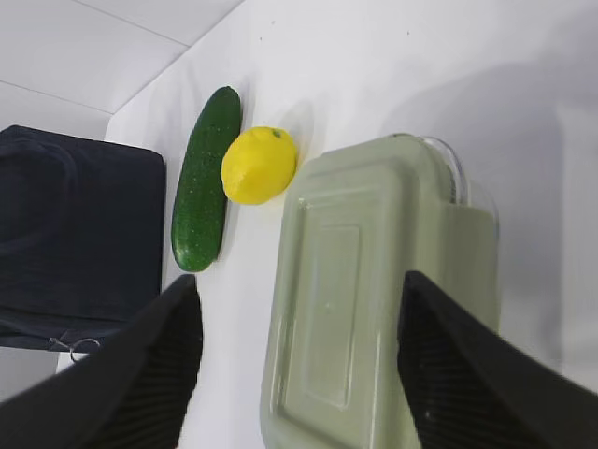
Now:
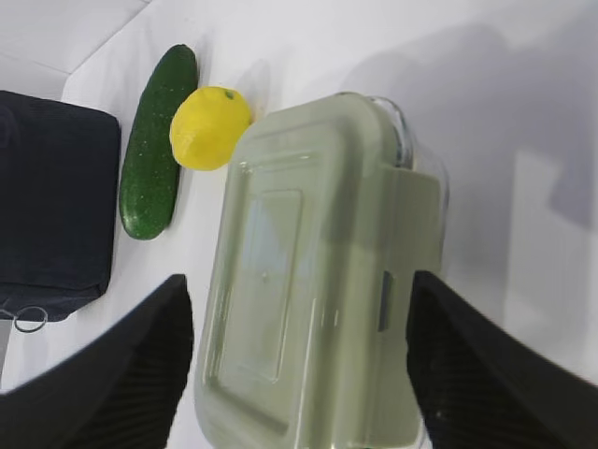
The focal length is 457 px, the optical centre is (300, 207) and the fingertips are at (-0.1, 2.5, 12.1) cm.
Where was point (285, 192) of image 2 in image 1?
[344, 227]
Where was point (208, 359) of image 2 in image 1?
[274, 388]
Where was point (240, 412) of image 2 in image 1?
[310, 440]
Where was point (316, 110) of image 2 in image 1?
[371, 151]
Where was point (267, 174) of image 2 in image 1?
[325, 210]
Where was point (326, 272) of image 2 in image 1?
[391, 304]
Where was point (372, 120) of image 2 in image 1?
[426, 160]
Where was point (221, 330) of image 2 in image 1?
[286, 360]
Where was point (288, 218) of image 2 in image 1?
[348, 252]
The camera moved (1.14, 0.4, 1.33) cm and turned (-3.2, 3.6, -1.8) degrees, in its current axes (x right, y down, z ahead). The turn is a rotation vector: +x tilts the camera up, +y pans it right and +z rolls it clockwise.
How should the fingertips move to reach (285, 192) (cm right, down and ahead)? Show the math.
Same point in image 1: (344, 227)
Lens distortion: small
Without the rotation = (344, 227) rotated by (3.2, -3.6, 1.8) degrees = (315, 202)
Shift in x = 315 - 285 = 30 px
Pixels from centre = 315 - 300 = 15 px
Depth = (focal length * move right - pixels from centre * move ahead) / shift = (457 * 1.14 - 15 * 1.33) / 30 = (520.98 - 19.95) / 30 = 501.03 / 30 = 16.7 cm
Right of the camera = (x - centre x) * depth / focal length = (285 - 300) * 16.7 / 457 = -0.5 cm
Down from the camera = (y - centre y) * depth / focal length = (192 - 207) * 16.7 / 457 = -0.5 cm
Offset = (right, down, depth) - fingertips = (-0.5, -0.5, 16.7) - (-0.1, 2.5, 12.1) = (-0.4, -3.0, 4.6) cm
Would closing now pinch that exact spot? no
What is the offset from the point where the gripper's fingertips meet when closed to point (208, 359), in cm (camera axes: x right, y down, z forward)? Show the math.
Same point in image 1: (274, 388)
Lens distortion: small
Without the rotation = (274, 388) rotated by (3.2, -3.6, 1.8) degrees = (241, 359)
Shift in x = 241 - 208 = 33 px
Pixels from centre = 241 - 300 = -59 px
Depth = (focal length * move right - pixels from centre * move ahead) / shift = (457 * 1.14 - (-59) * 1.33) / 33 = (520.98 - (-78.47)) / 33 = 599.45 / 33 = 18.2 cm
Right of the camera = (x - centre x) * depth / focal length = (208 - 300) * 18.2 / 457 = -3.7 cm
Down from the camera = (y - centre y) * depth / focal length = (359 - 207) * 18.2 / 457 = 6.1 cm
Offset = (right, down, depth) - fingertips = (-3.7, 6.1, 18.2) - (-0.1, 2.5, 12.1) = (-3.6, 3.6, 6.1) cm
Would closing now pinch that exact spot? no
